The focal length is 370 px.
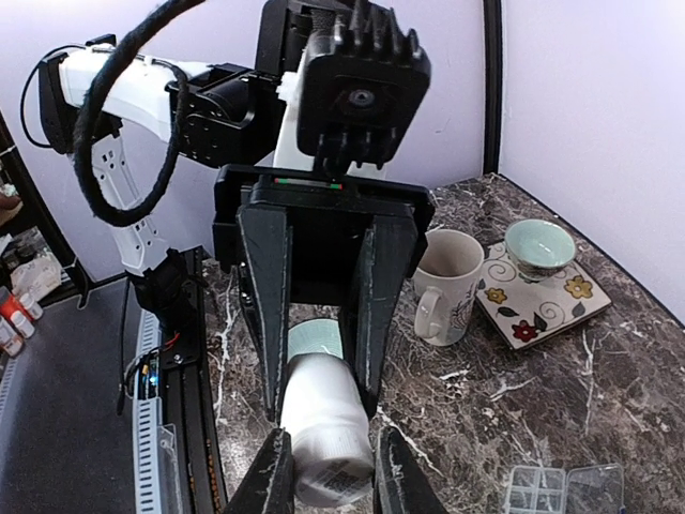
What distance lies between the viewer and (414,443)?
382 millimetres

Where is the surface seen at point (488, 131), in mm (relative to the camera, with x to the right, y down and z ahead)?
(377, -306, 799)

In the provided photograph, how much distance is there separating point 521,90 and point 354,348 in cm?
76.9

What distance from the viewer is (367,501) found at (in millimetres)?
338

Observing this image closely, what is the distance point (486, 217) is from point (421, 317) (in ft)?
1.290

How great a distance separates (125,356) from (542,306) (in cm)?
67.4

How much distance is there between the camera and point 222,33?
1.729 ft

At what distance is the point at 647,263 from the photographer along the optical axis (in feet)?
1.577

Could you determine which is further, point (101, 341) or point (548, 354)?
point (101, 341)

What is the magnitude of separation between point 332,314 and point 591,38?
2.128 feet

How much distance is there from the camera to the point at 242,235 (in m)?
0.136

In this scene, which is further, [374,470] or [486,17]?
[486,17]

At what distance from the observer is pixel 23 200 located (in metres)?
0.536

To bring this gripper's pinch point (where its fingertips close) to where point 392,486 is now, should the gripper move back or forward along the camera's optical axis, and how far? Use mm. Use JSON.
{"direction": "back", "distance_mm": 26}

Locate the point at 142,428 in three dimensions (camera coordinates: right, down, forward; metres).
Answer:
(-0.268, 0.241, 0.433)

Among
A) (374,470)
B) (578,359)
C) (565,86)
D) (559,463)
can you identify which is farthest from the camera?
(565,86)

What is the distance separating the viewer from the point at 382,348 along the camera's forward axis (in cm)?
12.9

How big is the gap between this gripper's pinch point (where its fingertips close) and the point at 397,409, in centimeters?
36.4

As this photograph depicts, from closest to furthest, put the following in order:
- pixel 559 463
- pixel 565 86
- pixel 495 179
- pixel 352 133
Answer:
1. pixel 352 133
2. pixel 559 463
3. pixel 565 86
4. pixel 495 179

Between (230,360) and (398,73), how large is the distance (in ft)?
1.650

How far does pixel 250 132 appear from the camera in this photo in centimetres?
22.3

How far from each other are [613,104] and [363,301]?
2.055 ft

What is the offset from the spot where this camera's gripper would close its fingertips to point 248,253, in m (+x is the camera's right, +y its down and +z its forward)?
(-0.031, -0.054, 0.040)

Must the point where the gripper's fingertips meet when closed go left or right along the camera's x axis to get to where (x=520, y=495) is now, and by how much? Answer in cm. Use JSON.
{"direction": "right", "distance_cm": 20.4}

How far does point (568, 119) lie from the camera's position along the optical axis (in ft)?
1.870

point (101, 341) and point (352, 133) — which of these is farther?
point (101, 341)

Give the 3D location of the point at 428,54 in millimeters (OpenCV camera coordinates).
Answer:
(198, -420, 661)
